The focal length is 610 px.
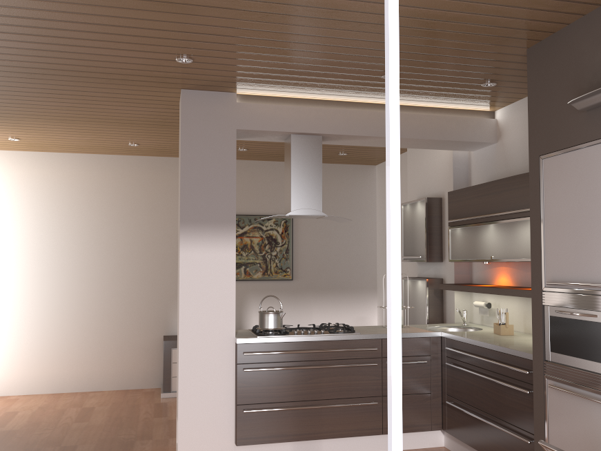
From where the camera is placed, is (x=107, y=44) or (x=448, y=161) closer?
(x=107, y=44)

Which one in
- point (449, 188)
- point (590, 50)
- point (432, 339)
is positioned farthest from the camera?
point (449, 188)

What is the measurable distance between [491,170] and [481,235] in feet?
2.41

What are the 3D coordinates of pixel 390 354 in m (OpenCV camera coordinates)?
(0.17, 0.24, 1.12)

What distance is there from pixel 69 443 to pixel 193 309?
1.70 m

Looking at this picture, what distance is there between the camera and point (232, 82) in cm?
430

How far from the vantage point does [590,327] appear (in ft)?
9.86

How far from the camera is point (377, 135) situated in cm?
479

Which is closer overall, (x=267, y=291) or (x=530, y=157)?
(x=530, y=157)

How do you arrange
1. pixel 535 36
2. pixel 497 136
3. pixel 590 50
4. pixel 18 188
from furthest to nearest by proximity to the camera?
1. pixel 18 188
2. pixel 497 136
3. pixel 535 36
4. pixel 590 50

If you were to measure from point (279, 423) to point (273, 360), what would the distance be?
1.48 feet

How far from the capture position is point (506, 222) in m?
4.30

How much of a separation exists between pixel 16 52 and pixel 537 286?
3.35m

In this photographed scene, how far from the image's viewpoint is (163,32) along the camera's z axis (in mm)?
3375

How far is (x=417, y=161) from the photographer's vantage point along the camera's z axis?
20.4ft

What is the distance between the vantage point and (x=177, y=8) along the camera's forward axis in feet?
10.0

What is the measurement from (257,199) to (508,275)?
11.6 feet

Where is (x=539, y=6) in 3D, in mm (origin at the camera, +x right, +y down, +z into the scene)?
(1176, -1077, 2986)

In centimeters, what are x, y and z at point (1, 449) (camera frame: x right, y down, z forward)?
(-233, 174, 483)

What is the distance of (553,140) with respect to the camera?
3.32 meters

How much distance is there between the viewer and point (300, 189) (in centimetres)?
470

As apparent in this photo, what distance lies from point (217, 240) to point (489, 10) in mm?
2416

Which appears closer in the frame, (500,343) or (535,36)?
(535,36)
